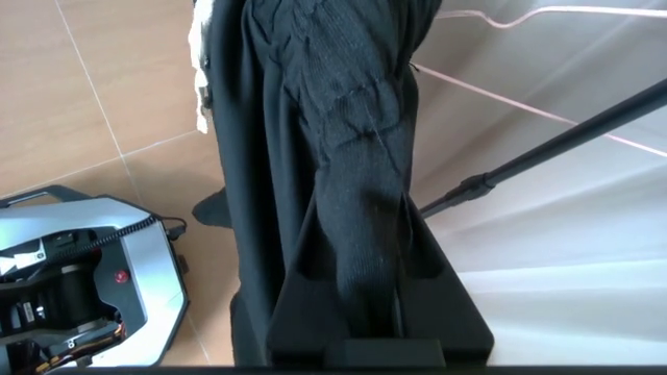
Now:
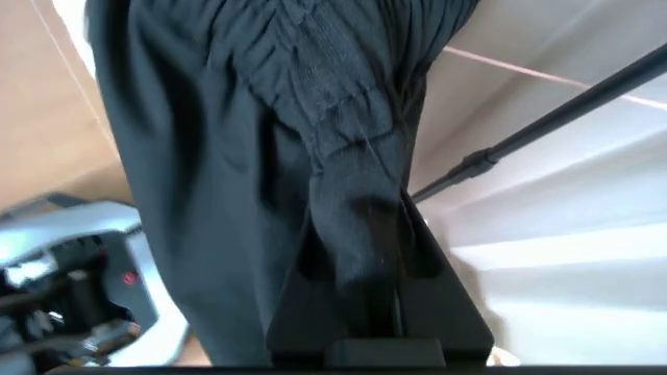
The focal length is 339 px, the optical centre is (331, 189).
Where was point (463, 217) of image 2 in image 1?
[456, 243]
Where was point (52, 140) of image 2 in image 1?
[58, 134]
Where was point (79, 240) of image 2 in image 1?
[74, 234]
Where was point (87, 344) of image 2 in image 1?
[68, 341]
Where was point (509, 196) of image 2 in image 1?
[502, 225]
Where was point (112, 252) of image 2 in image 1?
[105, 249]
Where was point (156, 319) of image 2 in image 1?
[144, 321]
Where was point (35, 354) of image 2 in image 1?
[11, 347]
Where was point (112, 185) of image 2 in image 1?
[111, 184]
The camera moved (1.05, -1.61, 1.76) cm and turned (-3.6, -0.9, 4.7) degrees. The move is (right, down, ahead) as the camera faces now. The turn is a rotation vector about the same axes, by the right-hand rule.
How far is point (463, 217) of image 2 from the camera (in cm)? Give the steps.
Match in image 1: (456, 243)
Lens distortion: small
With the camera's turn undone = (456, 243) rotated by (3.6, 0.9, -4.7) degrees = (464, 211)
Disparity in y = 211 − 217 = -6 px, too small to triangulate
Depth by eye ≈ 105.9 cm
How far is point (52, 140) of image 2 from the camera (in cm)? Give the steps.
Match in image 1: (58, 134)
Lens distortion: small
With the camera's turn undone = (58, 134) rotated by (3.6, 0.9, -4.7) degrees = (60, 135)
Disparity in x = 60 − 52 = 8 px, too small to triangulate
Depth by eye ≈ 109.8 cm
